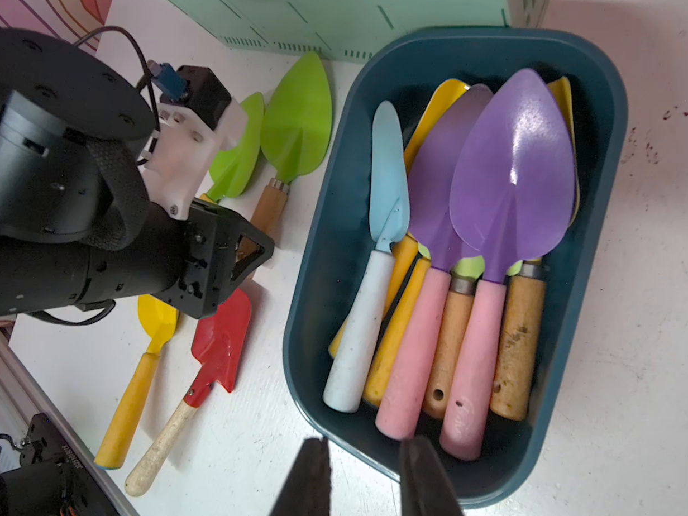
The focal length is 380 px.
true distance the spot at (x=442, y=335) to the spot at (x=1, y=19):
697 mm
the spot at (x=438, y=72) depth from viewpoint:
248 mm
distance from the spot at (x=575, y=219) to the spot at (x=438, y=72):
126 mm
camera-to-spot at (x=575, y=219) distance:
208 mm
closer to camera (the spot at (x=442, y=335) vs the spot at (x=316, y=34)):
the spot at (x=442, y=335)
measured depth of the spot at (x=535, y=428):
179 mm
